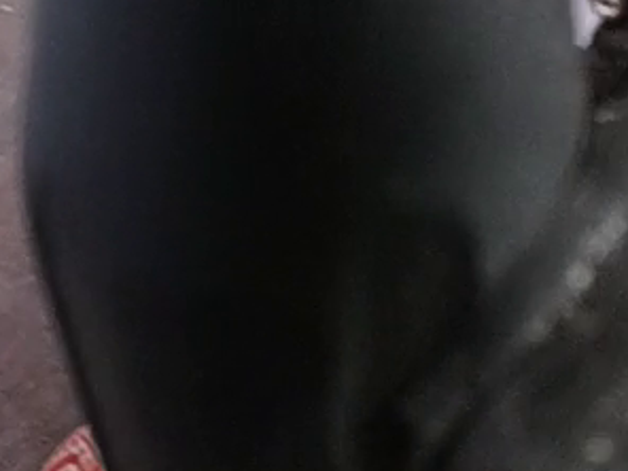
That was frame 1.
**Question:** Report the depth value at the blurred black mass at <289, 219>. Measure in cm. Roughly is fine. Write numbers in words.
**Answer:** four centimetres

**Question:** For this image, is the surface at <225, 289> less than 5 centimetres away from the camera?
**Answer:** yes

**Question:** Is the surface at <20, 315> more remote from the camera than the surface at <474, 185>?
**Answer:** yes

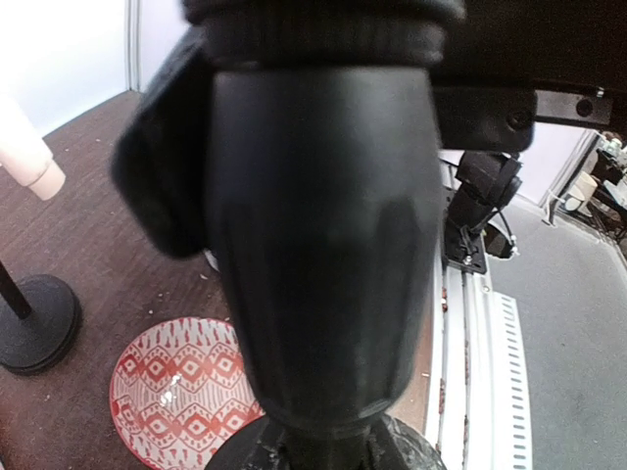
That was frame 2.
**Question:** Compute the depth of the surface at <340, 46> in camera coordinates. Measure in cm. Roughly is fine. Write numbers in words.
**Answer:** three centimetres

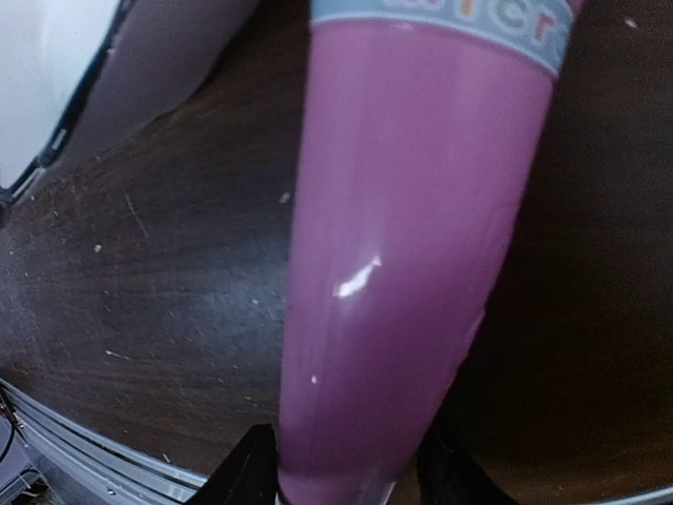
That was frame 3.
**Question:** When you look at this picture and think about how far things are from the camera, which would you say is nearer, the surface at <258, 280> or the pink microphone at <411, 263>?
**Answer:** the pink microphone at <411, 263>

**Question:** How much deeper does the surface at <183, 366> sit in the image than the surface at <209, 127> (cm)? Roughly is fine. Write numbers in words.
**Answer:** three centimetres

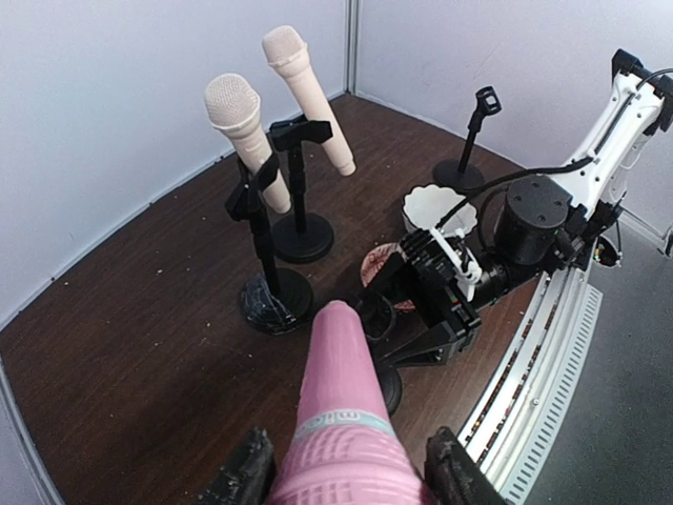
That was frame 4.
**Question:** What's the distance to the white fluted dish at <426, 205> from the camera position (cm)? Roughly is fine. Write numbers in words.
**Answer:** sixty-four centimetres

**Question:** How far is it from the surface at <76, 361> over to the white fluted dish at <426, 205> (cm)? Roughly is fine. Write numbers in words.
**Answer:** sixty-seven centimetres

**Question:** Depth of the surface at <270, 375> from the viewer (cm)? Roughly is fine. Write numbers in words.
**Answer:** forty-six centimetres

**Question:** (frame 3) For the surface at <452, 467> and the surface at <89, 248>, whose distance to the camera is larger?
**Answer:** the surface at <89, 248>

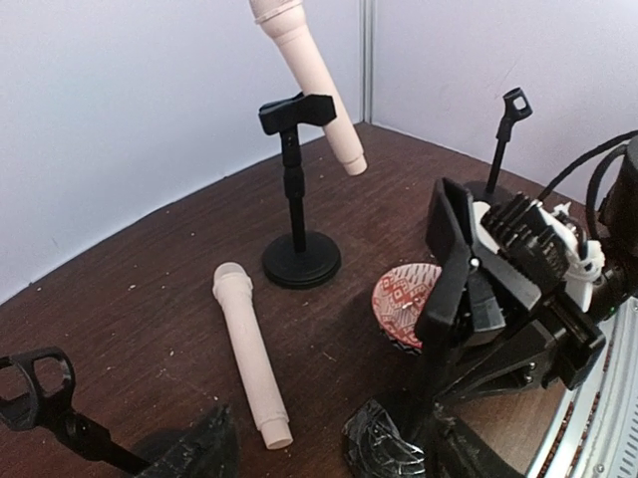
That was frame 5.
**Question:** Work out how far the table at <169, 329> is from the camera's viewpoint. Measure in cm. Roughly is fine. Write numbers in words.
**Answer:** thirty-eight centimetres

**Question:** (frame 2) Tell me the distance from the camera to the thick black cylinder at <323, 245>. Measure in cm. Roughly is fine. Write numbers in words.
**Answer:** four centimetres

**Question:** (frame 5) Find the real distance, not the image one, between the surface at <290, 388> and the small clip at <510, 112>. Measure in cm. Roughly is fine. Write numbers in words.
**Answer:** fifty-two centimetres

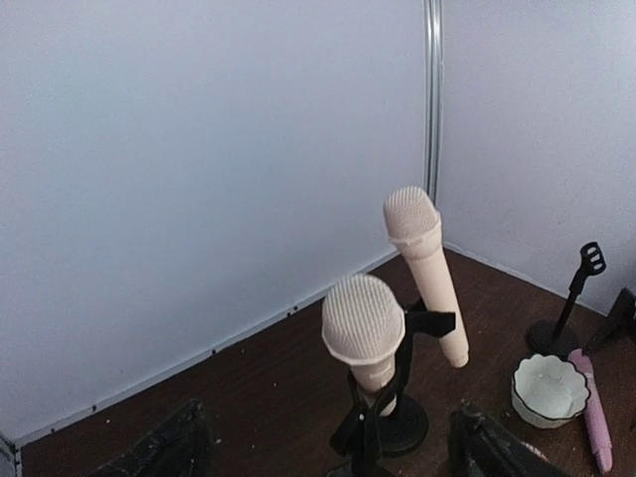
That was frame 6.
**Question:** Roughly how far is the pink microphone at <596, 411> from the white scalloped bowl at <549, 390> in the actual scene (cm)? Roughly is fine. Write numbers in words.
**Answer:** ten centimetres

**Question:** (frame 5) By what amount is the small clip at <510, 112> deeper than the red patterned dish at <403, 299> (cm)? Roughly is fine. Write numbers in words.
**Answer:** seven centimetres

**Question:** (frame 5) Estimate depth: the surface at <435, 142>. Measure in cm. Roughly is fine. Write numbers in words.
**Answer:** eighty-eight centimetres

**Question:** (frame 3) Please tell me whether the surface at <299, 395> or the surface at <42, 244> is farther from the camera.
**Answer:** the surface at <42, 244>

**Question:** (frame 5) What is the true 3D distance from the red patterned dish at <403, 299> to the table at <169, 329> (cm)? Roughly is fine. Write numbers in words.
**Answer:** twenty-nine centimetres

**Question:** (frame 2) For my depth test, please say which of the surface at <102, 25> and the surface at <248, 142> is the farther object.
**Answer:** the surface at <102, 25>

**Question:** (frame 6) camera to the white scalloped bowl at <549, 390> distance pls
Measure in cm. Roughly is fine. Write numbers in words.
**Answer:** forty-four centimetres

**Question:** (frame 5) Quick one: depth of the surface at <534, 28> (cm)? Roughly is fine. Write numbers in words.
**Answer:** fifty-two centimetres

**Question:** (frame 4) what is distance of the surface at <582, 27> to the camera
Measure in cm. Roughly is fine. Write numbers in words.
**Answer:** fifty-three centimetres

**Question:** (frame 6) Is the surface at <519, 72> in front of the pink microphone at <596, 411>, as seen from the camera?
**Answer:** no

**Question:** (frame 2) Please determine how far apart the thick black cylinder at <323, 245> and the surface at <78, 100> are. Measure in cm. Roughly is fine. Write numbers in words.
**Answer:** seventy-seven centimetres

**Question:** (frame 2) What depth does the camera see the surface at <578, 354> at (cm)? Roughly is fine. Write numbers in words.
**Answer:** thirty-four centimetres

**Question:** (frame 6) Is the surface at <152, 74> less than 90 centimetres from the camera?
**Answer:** yes

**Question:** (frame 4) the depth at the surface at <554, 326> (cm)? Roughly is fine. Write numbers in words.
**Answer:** fifty-one centimetres

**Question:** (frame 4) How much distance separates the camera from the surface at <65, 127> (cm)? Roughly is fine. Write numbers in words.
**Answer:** forty-five centimetres

